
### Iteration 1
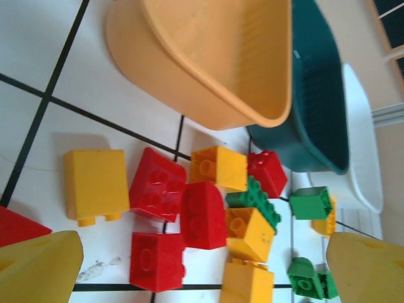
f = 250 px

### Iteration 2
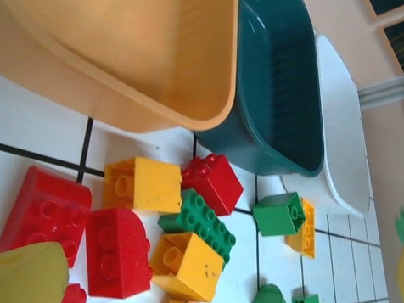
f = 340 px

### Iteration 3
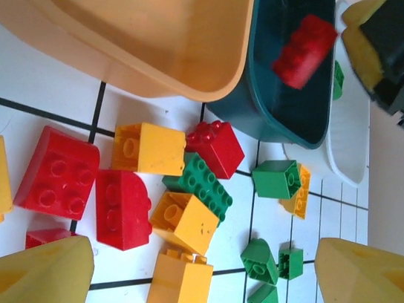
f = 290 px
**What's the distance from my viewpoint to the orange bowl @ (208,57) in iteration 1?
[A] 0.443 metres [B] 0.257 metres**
B

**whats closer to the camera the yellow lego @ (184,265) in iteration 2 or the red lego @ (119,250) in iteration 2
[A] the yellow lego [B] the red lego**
B

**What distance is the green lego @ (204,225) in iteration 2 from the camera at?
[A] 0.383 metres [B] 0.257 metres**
B

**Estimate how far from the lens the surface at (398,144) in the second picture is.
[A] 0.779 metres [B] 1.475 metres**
A

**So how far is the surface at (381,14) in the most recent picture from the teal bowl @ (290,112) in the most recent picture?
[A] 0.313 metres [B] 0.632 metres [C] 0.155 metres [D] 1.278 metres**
C

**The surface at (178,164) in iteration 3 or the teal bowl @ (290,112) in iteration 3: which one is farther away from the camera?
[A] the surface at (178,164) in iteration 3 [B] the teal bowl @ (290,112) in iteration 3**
B

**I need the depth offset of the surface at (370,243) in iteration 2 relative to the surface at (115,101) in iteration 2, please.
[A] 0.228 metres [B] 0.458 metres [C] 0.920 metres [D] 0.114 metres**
B

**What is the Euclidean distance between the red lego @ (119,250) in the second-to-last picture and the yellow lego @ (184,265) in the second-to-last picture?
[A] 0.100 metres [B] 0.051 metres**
B

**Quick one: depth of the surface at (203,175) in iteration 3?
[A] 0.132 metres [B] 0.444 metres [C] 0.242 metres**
C

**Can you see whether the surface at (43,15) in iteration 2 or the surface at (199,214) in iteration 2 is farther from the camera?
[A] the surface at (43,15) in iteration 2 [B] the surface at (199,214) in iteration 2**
B

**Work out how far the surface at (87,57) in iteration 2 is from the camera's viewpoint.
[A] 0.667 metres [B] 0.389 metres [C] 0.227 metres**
C

